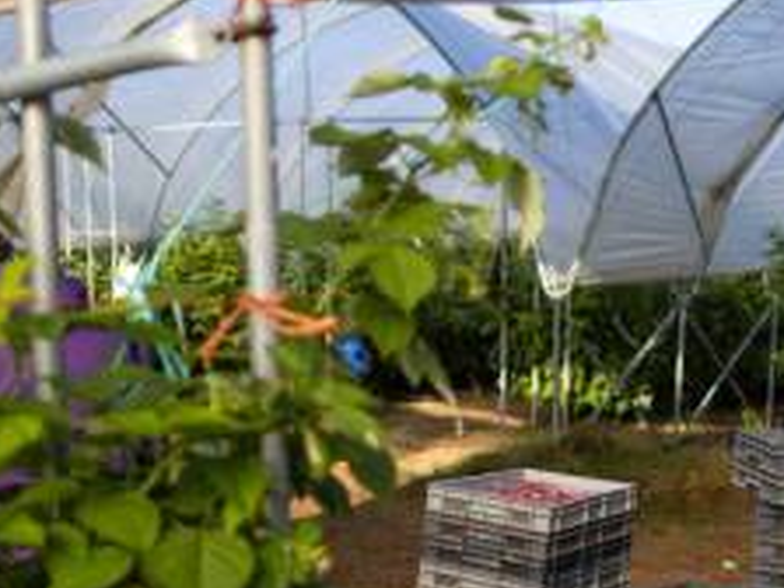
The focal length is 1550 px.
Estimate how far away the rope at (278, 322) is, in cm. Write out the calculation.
Edge pixels: (198, 352), (338, 318)
Physical size ~ 15.9 cm
Size in the image = sqrt((338 - 198)**2 + (352 - 318)**2) = 144 px
Depth = focal length * physical size / size in the image = 1550 * 15.9 / 144 = 171.1 cm
